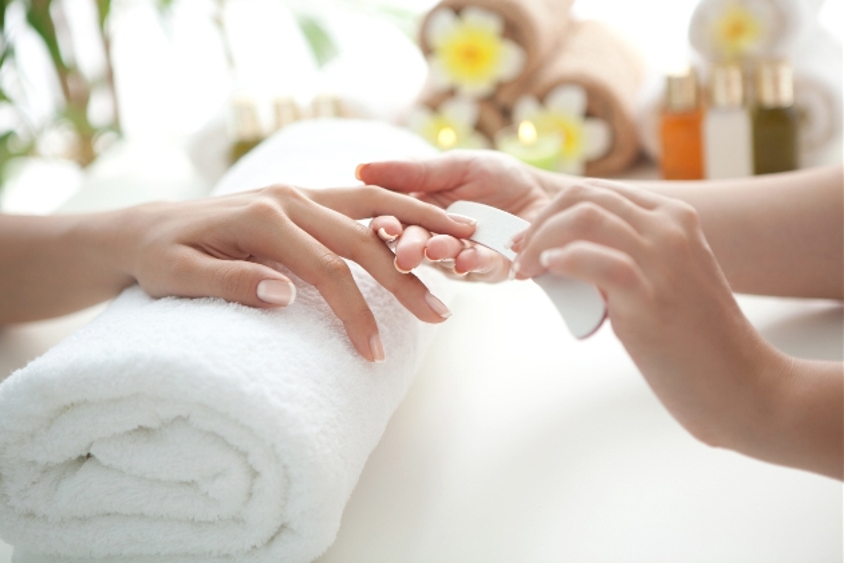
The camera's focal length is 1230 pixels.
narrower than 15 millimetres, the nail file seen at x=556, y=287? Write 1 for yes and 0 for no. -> 0
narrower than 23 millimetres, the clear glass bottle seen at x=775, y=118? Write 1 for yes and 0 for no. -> 0
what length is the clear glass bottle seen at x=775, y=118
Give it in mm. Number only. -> 94
